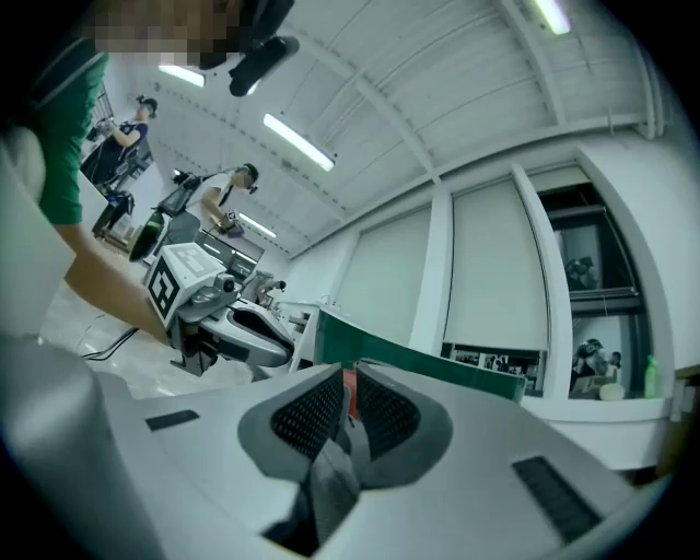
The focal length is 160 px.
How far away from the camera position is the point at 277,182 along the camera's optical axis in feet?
9.837

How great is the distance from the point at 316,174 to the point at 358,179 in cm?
76.8

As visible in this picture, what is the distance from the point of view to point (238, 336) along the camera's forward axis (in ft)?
0.495

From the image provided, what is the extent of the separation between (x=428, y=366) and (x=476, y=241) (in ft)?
4.723

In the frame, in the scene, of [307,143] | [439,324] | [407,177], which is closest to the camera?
[439,324]

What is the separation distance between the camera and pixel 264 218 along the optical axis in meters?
4.204

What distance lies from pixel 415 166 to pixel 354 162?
2.926ft

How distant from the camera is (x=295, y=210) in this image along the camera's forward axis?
3.735m

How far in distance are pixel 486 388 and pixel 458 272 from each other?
121.7 centimetres

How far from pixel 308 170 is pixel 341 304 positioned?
2392mm

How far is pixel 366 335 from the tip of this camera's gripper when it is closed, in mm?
620

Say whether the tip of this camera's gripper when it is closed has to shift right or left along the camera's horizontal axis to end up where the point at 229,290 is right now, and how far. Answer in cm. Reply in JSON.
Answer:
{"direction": "left", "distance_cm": 15.3}

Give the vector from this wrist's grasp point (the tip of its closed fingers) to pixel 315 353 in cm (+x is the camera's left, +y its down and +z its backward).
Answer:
(18.3, 35.8, -77.6)

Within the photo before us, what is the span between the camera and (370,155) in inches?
79.46

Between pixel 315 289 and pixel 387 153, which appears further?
pixel 315 289

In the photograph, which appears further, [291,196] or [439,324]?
[291,196]

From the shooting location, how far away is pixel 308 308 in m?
1.757

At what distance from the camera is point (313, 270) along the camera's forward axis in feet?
11.960

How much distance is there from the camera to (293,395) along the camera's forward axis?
7.1 cm

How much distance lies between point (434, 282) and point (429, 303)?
0.195 meters

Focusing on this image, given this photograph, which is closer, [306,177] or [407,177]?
[407,177]

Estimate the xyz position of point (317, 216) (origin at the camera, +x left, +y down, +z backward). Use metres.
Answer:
(0.739, -1.540, -3.693)

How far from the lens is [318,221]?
3.857 m

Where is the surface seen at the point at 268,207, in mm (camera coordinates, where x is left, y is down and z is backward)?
(2132, -1963, -3899)

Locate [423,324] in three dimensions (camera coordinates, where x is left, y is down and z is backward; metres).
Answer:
(-0.598, 0.344, -1.234)

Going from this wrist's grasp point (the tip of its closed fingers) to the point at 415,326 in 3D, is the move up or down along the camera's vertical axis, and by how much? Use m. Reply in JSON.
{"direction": "down", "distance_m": 0.318}

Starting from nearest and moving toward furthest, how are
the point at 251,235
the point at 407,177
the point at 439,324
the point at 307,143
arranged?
1. the point at 439,324
2. the point at 307,143
3. the point at 407,177
4. the point at 251,235
